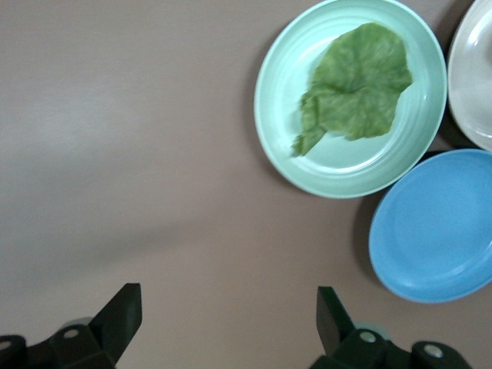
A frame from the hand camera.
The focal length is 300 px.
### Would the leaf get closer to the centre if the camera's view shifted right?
yes

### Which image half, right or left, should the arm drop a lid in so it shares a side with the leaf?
right

